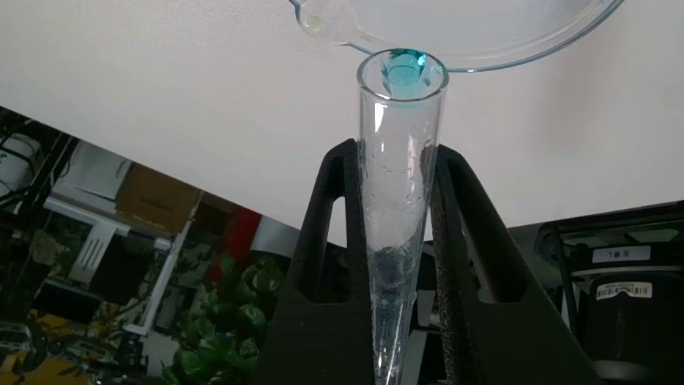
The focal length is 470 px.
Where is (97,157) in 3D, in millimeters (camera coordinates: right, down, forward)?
(-1291, -188, 2522)

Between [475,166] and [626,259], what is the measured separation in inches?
5.22

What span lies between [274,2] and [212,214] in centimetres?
349.1

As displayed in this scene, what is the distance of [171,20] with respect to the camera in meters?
0.228

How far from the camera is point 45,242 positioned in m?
2.491

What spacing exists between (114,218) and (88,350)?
0.767 meters

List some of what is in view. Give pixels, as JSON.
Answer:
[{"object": "beaker", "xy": [551, 39]}]

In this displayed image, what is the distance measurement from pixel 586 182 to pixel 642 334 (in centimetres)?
11.5

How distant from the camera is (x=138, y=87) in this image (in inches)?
12.19

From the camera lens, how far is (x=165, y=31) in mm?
239

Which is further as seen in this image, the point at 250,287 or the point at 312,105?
the point at 250,287

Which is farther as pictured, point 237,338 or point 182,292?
point 182,292

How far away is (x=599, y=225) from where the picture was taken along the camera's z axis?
0.311 m

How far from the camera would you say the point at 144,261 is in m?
2.764

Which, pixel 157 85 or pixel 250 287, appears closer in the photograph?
pixel 157 85

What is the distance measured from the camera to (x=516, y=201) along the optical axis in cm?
30.4

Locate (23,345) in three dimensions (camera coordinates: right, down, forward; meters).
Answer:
(-1.617, 0.773, 2.463)

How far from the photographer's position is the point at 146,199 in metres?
2.330
